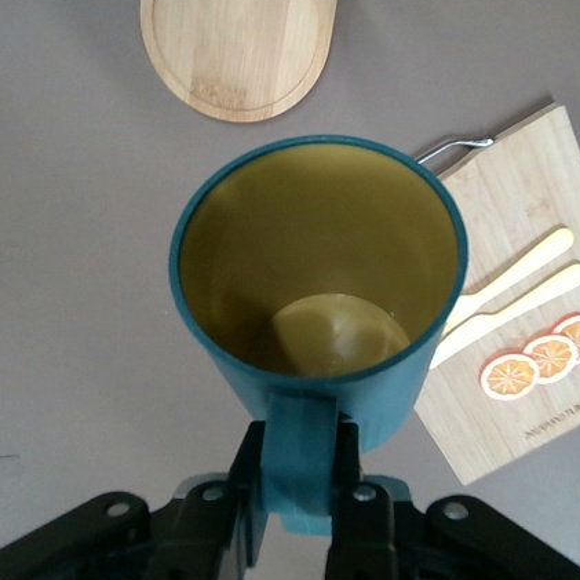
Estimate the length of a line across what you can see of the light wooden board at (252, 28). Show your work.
Actual span ≈ 13.6 cm
Endpoints: (142, 28), (331, 28)
Span in the image = 331 - 142 = 189 px
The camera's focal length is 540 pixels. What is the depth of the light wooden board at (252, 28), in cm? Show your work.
Distance from the camera = focal length * actual span / span in the image = 540 * 13.6 / 189 = 38.9 cm
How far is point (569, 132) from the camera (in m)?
0.45
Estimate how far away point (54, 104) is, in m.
0.40
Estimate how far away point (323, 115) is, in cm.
43.0
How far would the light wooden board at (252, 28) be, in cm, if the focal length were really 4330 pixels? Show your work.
Distance from the camera = focal length * actual span / span in the image = 4330 * 13.6 / 189 = 311.6 cm
